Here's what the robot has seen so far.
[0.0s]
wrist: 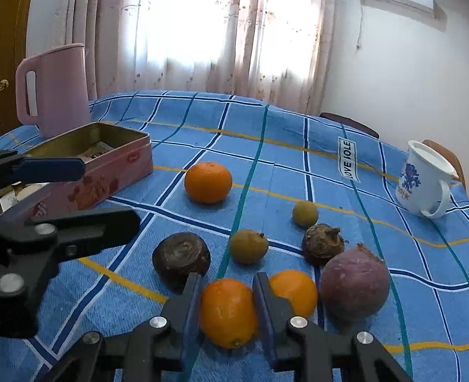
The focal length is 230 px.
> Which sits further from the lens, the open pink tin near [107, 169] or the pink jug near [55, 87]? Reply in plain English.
The pink jug is more distant.
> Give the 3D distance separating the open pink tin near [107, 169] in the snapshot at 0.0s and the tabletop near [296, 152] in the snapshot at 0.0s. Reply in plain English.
Best guess: 285 mm.
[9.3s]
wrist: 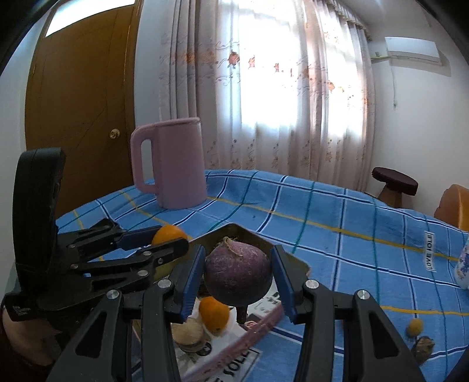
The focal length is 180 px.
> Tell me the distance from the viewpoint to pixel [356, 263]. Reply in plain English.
236 mm or so.
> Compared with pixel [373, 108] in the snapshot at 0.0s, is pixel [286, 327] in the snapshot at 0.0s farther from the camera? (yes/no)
no
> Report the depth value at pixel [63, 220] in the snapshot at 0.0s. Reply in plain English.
Looks like 66 mm.
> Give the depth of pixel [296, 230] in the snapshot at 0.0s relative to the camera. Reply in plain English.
Roughly 204 mm from the viewpoint.
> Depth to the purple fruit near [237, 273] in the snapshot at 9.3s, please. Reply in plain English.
It's about 100 mm away.
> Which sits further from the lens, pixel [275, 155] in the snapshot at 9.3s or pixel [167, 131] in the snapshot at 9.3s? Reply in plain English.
Pixel [275, 155] in the snapshot at 9.3s is further away.
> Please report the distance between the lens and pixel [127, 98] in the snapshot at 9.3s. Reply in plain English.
I'd estimate 778 mm.
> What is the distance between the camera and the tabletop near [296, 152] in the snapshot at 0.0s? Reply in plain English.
I'd say 362 mm.
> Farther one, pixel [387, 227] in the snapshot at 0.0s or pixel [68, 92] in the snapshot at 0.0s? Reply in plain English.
Pixel [68, 92] in the snapshot at 0.0s lies farther out.
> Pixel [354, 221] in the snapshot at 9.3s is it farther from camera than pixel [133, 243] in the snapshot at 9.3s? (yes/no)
yes
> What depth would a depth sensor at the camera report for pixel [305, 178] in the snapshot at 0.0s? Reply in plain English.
I'd say 295 mm.
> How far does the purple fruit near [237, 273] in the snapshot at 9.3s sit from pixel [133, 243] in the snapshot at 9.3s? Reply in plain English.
Best guess: 121 mm.
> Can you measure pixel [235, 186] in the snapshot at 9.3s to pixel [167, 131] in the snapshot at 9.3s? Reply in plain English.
Around 221 mm, point to point.
